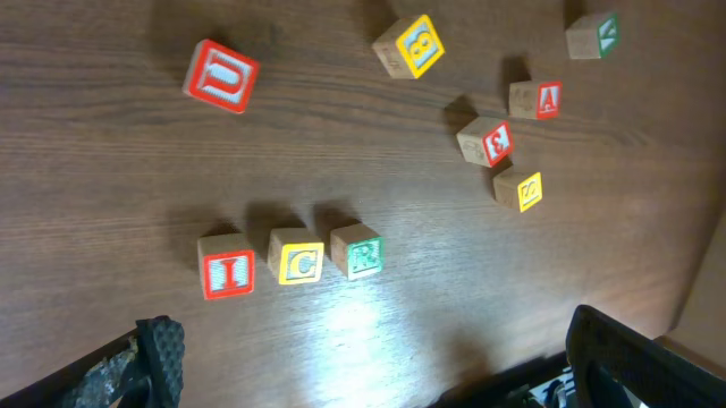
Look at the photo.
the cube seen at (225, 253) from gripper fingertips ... 15.5 centimeters.
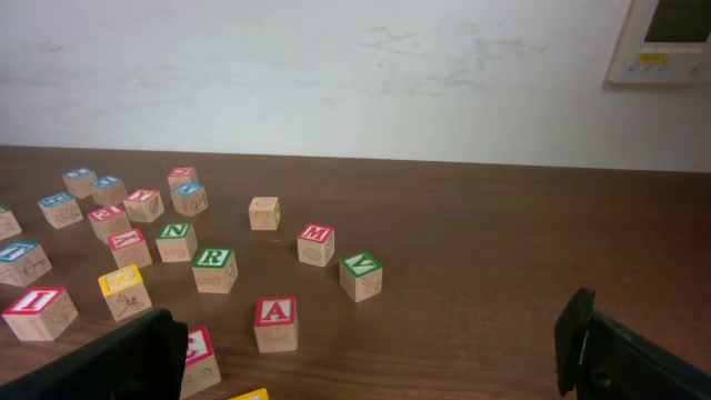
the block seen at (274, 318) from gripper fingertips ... 20.0 centimeters.
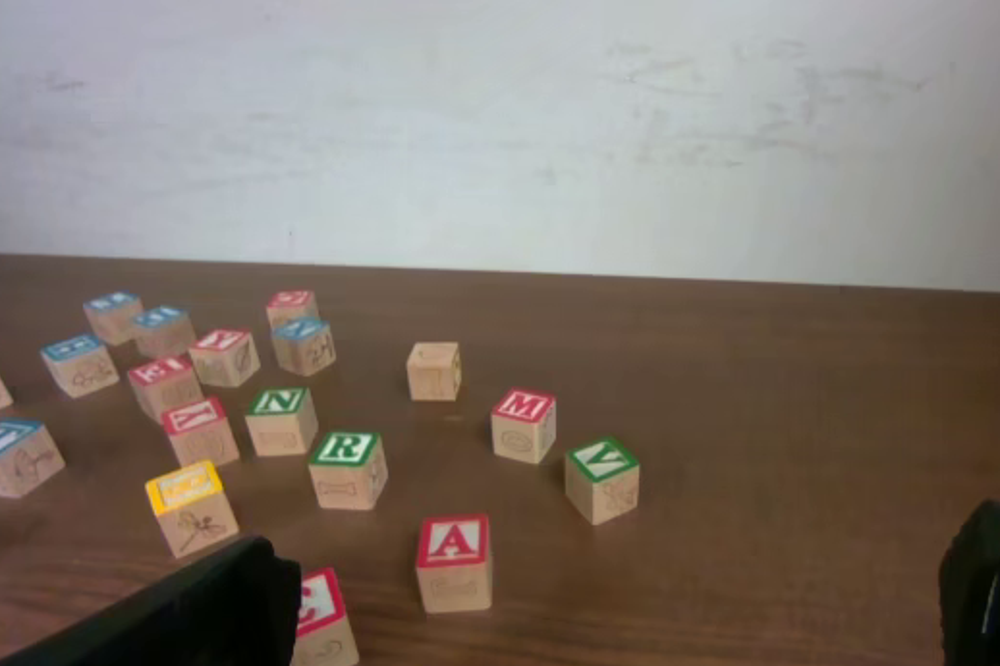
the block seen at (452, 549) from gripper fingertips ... 20.2 centimeters.
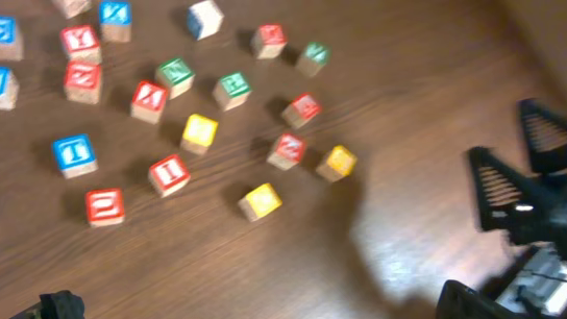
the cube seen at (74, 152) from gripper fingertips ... 30.0 centimeters.
